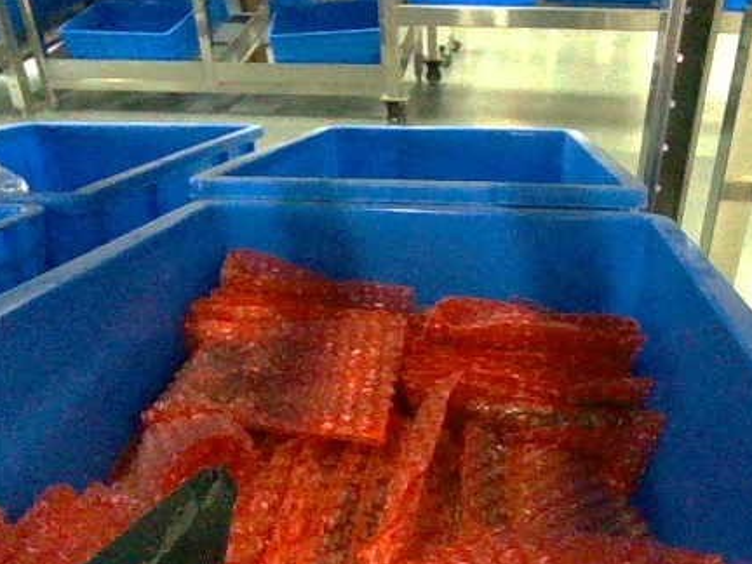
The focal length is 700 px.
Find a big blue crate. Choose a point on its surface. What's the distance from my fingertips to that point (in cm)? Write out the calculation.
Where the fingertips would meet: at (508, 485), depth ≈ 10.1 cm
Big blue crate: at (488, 166), depth ≈ 94.5 cm
Ahead = object depth − fingertip depth = 94.5 − 10.1 = 84.4 cm
Right of the fingertips ≈ 4.7 cm
Down from the fingertips ≈ -24.3 cm
Distance = √(ahead² + right² + down²) = √(84.4² + 4.7² + (-24.3)²) = 88.0 cm
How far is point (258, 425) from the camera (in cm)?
36.5
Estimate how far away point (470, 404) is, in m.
0.406
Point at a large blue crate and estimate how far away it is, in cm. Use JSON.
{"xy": [20, 399], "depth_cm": 31.2}
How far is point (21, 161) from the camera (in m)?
0.939
